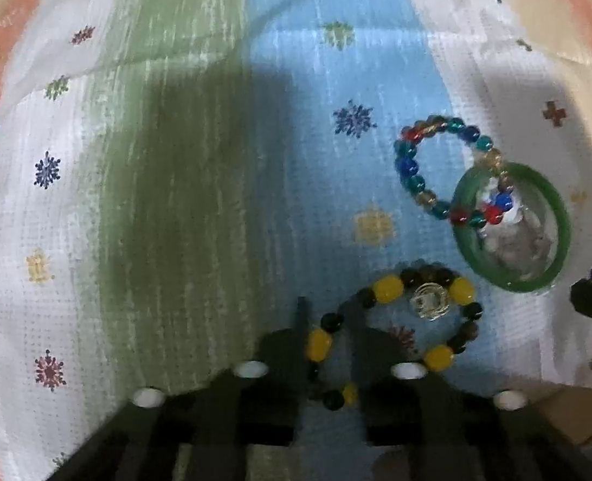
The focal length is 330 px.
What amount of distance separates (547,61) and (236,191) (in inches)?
9.63

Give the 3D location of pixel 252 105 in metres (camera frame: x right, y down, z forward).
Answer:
(-0.024, -0.072, 0.167)

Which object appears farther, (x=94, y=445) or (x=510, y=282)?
(x=510, y=282)

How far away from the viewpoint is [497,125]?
163 mm

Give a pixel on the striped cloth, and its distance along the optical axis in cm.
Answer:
(193, 140), 16.4 cm

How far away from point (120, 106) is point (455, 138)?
193 millimetres

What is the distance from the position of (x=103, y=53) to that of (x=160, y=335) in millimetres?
184

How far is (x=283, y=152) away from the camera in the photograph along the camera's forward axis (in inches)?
6.44

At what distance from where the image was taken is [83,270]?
5.87 inches

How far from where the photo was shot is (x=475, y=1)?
0.178m

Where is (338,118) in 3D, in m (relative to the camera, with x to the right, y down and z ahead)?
(0.022, -0.064, 0.166)

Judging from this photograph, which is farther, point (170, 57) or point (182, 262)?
point (170, 57)

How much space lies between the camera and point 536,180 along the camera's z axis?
0.508ft

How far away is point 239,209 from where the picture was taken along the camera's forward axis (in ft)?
0.517

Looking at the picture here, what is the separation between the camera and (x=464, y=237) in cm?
15.4

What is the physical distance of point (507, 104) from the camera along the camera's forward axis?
0.543ft

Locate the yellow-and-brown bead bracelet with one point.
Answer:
[399, 330]

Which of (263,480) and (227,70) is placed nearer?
(263,480)

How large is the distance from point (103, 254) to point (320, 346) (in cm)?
11.6
